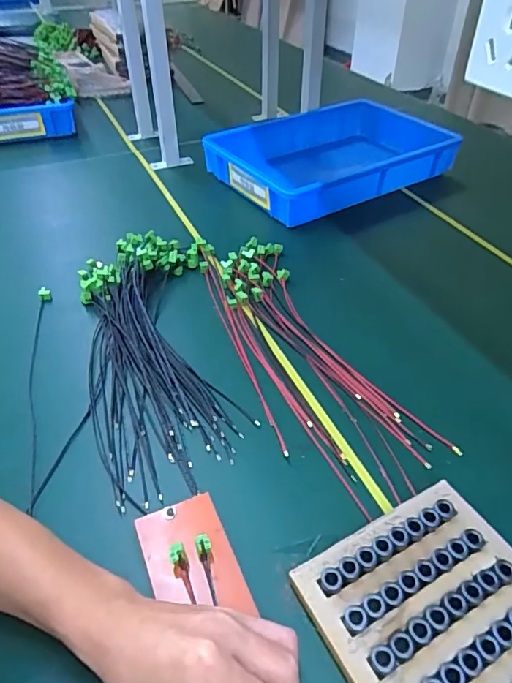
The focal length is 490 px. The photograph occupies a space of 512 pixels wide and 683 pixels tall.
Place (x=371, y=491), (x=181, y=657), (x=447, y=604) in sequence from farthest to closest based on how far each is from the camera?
1. (x=371, y=491)
2. (x=447, y=604)
3. (x=181, y=657)

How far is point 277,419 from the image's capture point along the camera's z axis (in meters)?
0.540

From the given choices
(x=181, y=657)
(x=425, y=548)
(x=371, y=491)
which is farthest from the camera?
(x=371, y=491)

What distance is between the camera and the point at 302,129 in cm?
105.2

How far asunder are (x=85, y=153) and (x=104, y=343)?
0.588m

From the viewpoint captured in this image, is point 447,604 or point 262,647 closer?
point 262,647

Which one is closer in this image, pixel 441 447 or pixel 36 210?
pixel 441 447

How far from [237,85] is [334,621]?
138.5cm

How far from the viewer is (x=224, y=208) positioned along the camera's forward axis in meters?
1.042

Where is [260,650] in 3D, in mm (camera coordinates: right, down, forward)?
(3, 203, 321)

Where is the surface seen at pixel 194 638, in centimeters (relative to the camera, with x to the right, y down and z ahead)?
(-3.9, 18.8, 31.0)

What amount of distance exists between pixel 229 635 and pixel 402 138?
103.3cm

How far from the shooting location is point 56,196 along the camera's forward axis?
104.3 centimetres

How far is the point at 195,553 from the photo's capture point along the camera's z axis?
417 millimetres

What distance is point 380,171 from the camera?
2.830ft

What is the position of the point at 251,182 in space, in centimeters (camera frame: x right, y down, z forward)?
(-0.7, -27.7, 85.2)

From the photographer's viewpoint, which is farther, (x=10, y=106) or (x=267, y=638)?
(x=10, y=106)

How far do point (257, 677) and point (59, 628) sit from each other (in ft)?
0.455

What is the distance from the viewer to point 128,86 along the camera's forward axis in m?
1.222

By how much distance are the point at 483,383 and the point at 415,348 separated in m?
0.090

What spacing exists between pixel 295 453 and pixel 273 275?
303 millimetres

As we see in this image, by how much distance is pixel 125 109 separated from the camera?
1.235m

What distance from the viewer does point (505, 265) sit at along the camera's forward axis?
78.9cm
